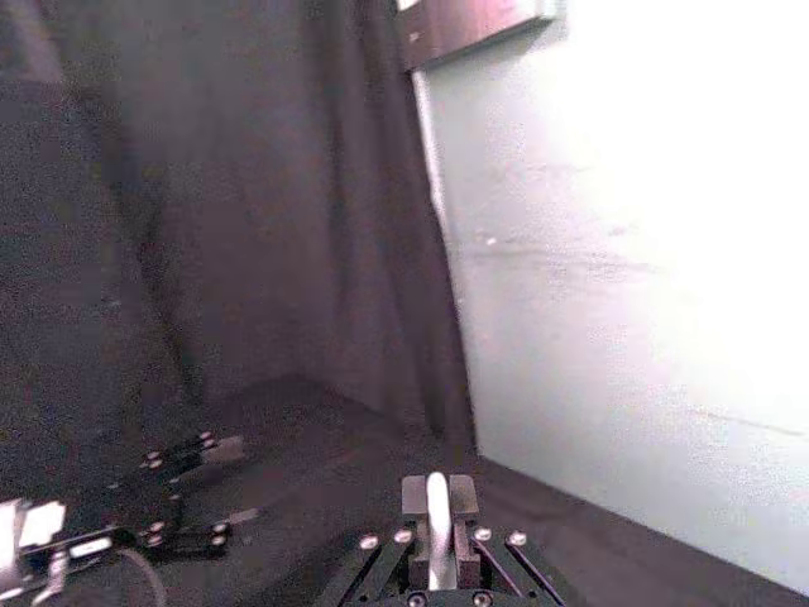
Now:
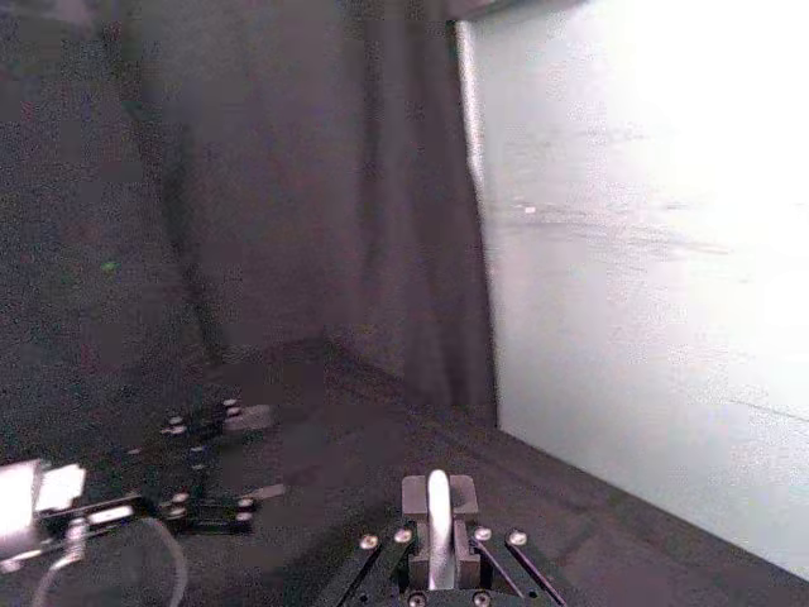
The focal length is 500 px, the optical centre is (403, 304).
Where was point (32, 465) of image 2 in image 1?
[13, 505]
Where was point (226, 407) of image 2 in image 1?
[202, 440]
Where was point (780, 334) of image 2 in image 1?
[722, 344]
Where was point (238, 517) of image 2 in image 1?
[213, 542]
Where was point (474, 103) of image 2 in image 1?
[433, 144]
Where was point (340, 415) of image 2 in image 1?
[315, 445]
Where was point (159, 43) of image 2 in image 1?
[133, 102]
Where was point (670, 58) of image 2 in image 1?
[601, 99]
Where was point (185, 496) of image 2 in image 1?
[162, 525]
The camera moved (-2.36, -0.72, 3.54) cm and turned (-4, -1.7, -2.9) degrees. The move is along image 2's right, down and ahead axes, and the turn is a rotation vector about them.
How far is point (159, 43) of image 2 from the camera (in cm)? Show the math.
Same point in image 1: (133, 102)
Lens distortion: small
Corrected for the turn = (133, 102) rotated by (4, 1.7, 2.9) degrees = (155, 50)
Parallax in y = 50 - 43 = 7 px, too small to triangulate
Depth by eye ≈ 67.1 cm
